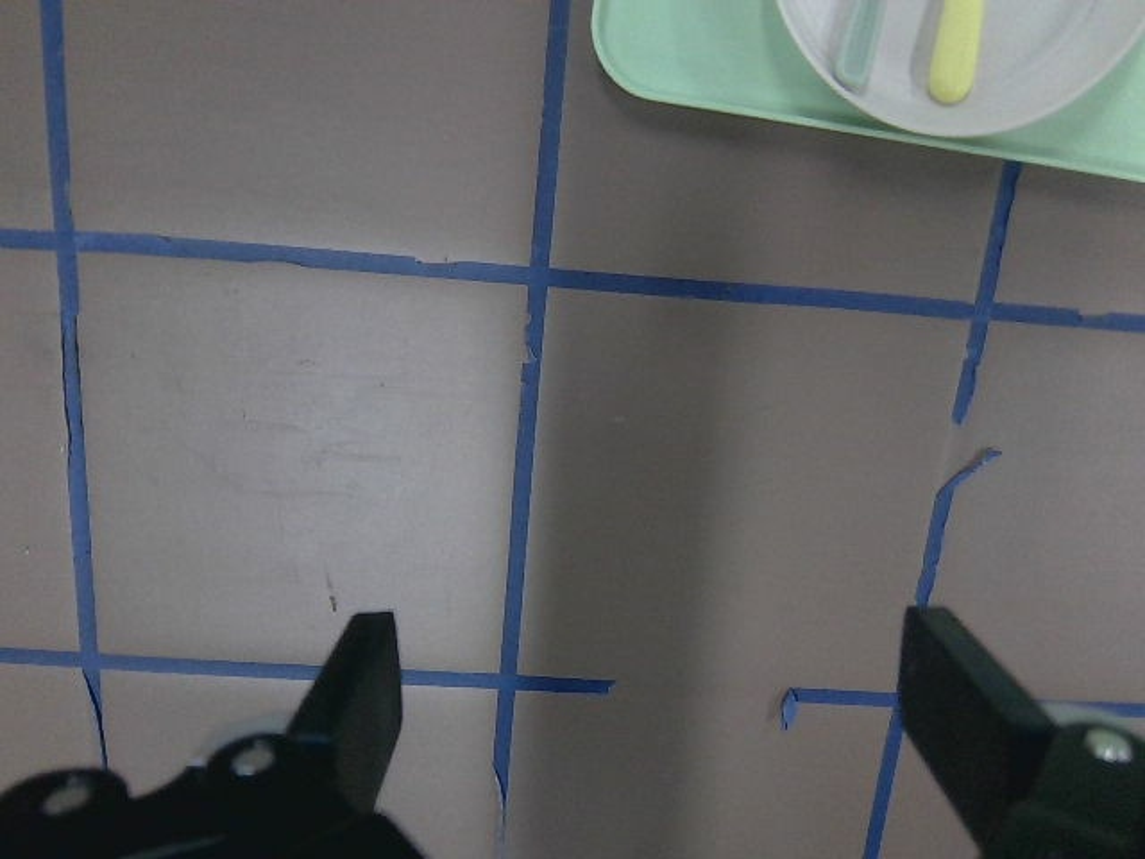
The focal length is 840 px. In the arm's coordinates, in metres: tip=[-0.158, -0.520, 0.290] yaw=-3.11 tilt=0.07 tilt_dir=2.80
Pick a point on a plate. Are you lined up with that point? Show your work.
Plate: at (1047, 49)
Going straight down, the gripper lands at: (584, 372)
Offset right in the image: about 0.233 m
Offset up in the image: about 0.158 m
Image right, in the arm's axes = (cos(yaw), sin(yaw)) = (cos(-3.11), sin(-3.11)) = (-1.000, -0.032)
Image up, in the arm's axes = (-sin(yaw), cos(yaw)) = (0.032, -1.000)
Move = offset right * image right + offset up * image up = 0.233 * (-1.000, -0.032) + 0.158 * (0.032, -1.000) = (-0.228, -0.165) m
Goal = tip + move = (-0.158, -0.520) + (-0.228, -0.165) = (-0.386, -0.685) m
Length of the move = sqrt((-0.228)^2 + (-0.165)^2) = 0.281 m
Lined up (within 0.02 m)? 0.281 >= 0.02, so no
